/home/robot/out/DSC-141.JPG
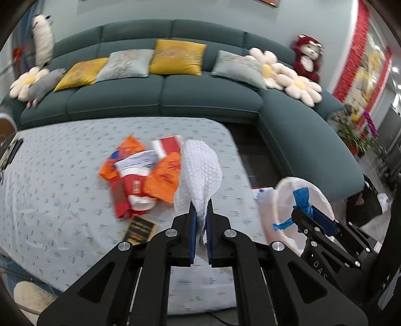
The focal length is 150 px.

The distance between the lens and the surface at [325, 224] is 5.0 inches.
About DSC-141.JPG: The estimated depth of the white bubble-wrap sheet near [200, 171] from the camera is 5.1 inches.
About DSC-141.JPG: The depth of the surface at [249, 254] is 2.4 inches.
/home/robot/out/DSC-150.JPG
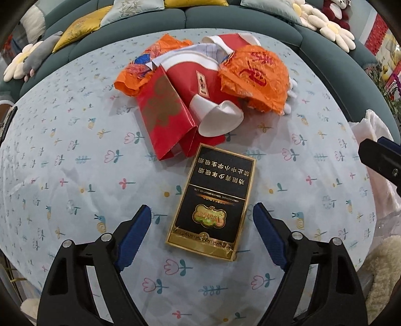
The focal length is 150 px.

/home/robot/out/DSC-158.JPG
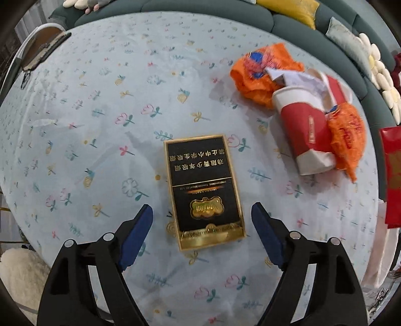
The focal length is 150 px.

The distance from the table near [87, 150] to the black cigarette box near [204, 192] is 5.1 inches.
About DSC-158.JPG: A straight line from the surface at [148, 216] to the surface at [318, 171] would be 6.3 inches long.
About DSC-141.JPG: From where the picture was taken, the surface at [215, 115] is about 39.5 inches away.
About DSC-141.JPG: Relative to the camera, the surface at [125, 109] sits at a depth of 32.4 inches.
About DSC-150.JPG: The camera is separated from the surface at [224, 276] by 4.1 inches.
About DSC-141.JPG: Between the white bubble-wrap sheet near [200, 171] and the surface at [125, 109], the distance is 35.4 inches.
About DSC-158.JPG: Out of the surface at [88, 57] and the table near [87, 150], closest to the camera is the table near [87, 150].
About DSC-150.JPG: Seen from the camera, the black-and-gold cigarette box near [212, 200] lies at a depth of 4.7 inches.
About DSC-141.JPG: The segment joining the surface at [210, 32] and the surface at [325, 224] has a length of 62.7 inches.
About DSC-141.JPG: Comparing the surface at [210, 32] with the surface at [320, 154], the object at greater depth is the surface at [210, 32].
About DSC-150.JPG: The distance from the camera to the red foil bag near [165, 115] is 5.0 inches.
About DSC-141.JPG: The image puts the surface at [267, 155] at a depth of 45.4 inches.
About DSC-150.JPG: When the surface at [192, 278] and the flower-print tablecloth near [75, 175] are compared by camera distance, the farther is the flower-print tablecloth near [75, 175].
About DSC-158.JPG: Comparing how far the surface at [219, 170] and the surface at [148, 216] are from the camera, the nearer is the surface at [148, 216].
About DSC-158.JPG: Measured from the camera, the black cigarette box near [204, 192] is 4.7 inches away.
